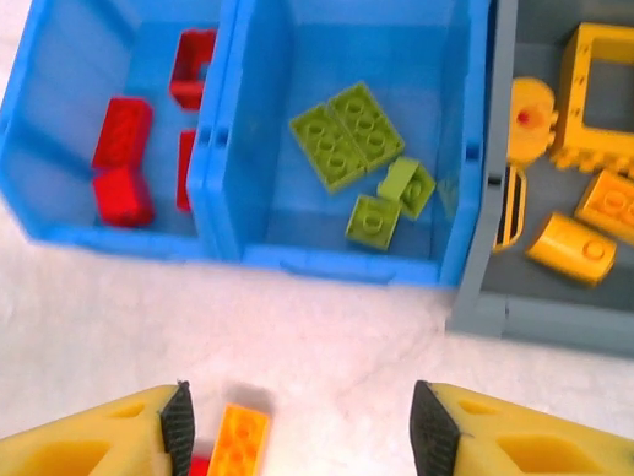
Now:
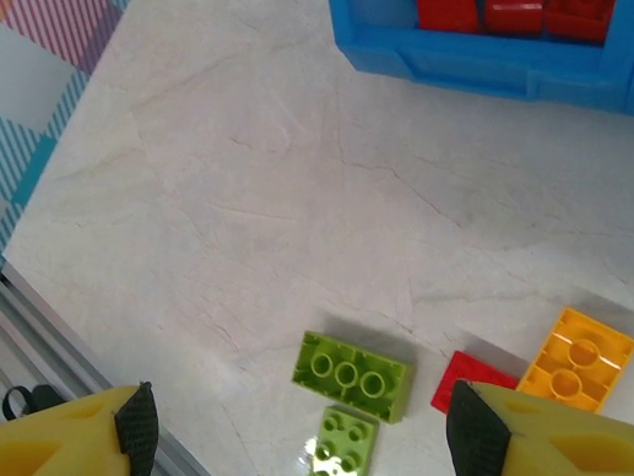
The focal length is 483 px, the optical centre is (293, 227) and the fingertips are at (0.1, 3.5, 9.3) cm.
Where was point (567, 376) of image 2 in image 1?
[236, 449]
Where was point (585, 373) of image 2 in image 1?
[245, 444]
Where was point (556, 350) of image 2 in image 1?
[227, 433]
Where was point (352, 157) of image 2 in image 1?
[70, 313]
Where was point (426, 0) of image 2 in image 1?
[102, 192]
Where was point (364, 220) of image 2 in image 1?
[89, 364]
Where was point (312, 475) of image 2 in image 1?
out of view
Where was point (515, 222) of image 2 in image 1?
[195, 344]
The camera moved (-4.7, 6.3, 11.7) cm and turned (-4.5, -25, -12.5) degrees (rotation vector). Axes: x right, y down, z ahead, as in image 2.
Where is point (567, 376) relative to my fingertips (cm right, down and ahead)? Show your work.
In image 1: (236, 449)
Lens distortion: small
Corrected for the turn = (236, 449) rotated by (4.5, 25, 12.5) degrees = (405, 415)
Parallax in x = 405 - 567 = -162 px
Pixels from centre = 405 - 293 = 112 px
Depth = (focal length · move right - pixels from centre · move ahead) / parallax = (483 · (-4.7) - 112 · 11.7) / (-162) = (-2270.1 - 1310.4) / (-162) = -3580.5 / (-162) = 22.1 cm
Right of the camera ≈ 12.7 cm
Down from the camera ≈ 6.9 cm
From the fingertips = (right, down, depth) - fingertips = (12.7, 6.9, 22.1) - (0.1, 3.5, 9.3) = (12.6, 3.4, 12.8) cm
Between the fingers? no
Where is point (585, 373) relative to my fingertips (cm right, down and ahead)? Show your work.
In image 1: (245, 444)
Lens distortion: small
Corrected for the turn = (245, 444) rotated by (4.5, 25, 12.5) degrees = (415, 414)
Parallax in x = 415 - 585 = -170 px
Pixels from centre = 415 - 293 = 122 px
Depth = (focal length · move right - pixels from centre · move ahead) / parallax = (483 · (-4.7) - 122 · 11.7) / (-170) = (-2270.1 - 1427.4) / (-170) = -3697.5 / (-170) = 21.8 cm
Right of the camera ≈ 13.3 cm
Down from the camera ≈ 6.7 cm
From the fingertips = (right, down, depth) - fingertips = (13.3, 6.7, 21.8) - (0.1, 3.5, 9.3) = (13.2, 3.2, 12.5) cm
Between the fingers? no
